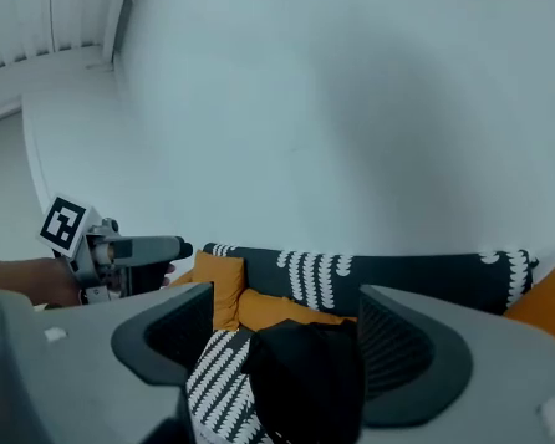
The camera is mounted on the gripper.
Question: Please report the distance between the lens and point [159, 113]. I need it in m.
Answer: About 0.991 meters.

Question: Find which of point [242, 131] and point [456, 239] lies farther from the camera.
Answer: Looks like point [242, 131].

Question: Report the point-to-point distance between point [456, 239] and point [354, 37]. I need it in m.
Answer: 0.536 meters

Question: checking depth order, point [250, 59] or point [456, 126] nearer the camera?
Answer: Point [456, 126] is nearer the lens.

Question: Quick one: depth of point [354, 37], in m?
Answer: 0.286 meters, roughly.

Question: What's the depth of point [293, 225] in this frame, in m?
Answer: About 0.685 meters.

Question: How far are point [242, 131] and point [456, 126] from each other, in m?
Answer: Somewhere around 0.635 meters.

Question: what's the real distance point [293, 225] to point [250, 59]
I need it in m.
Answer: About 0.591 meters.

